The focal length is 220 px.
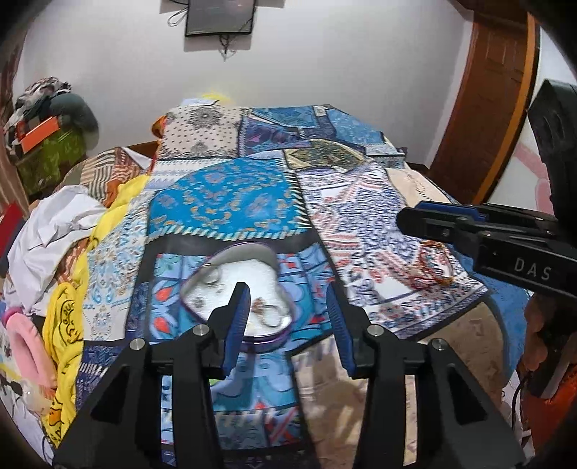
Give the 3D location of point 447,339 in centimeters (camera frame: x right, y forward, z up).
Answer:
(13.2, 13.3, -8.8)

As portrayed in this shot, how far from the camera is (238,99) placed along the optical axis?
1236mm

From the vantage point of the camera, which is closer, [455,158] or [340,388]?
[340,388]

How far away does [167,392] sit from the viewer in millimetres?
123

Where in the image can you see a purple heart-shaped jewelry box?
(234, 278)

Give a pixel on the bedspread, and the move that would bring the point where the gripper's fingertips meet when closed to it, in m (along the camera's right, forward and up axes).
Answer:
(231, 202), offset (-0.082, 0.177, 0.078)

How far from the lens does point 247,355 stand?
165 millimetres

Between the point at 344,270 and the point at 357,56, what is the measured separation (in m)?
1.64

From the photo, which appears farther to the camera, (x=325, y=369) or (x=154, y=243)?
(x=154, y=243)

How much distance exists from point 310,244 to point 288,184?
12.6 cm

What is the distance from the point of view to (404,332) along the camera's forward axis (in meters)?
0.15

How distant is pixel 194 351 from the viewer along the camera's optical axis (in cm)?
6.4

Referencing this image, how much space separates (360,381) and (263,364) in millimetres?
79

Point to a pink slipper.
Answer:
[25, 339]

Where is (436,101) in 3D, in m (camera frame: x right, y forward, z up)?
(1.390, 1.471, 1.238)

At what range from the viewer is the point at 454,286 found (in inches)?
7.36

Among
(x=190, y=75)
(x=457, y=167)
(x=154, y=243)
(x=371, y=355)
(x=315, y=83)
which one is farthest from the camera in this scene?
(x=457, y=167)

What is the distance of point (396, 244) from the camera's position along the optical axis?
22.9cm

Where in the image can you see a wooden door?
(494, 90)

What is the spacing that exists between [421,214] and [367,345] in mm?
90

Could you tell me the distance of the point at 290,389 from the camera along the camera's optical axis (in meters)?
0.14

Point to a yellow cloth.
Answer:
(69, 314)
